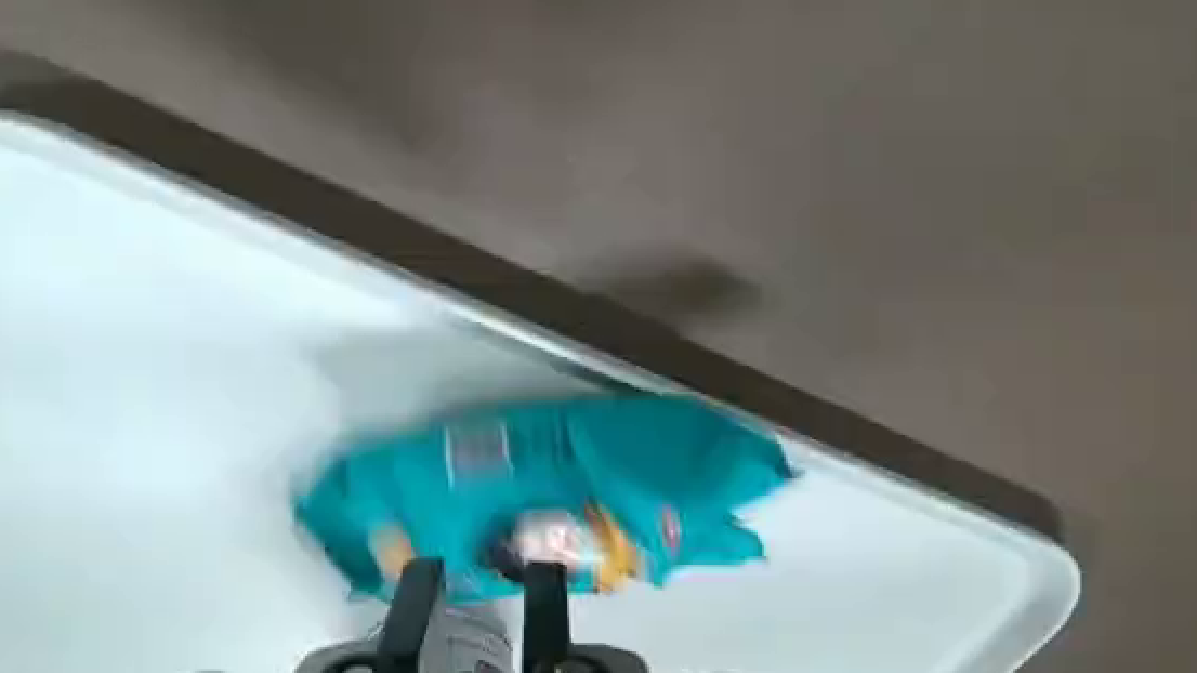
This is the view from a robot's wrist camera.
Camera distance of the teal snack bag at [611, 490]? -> It's 19.7 cm away.
